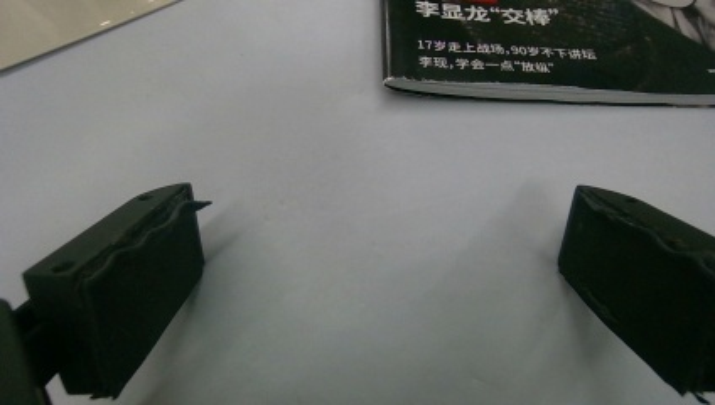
### What's the camera's distance to the surface at (515, 41)? Answer in a sentence.
By my estimate, the surface at (515, 41) is 120 millimeters from the camera.

### Give the 3D distance separating the surface at (447, 274) and the surface at (341, 46). Answer in a sentence.
The distance of the surface at (447, 274) from the surface at (341, 46) is about 83 millimeters.

### Find the distance between the surface at (272, 247) and the camera. Answer in a sentence.
Seen from the camera, the surface at (272, 247) lies at a depth of 99 millimeters.

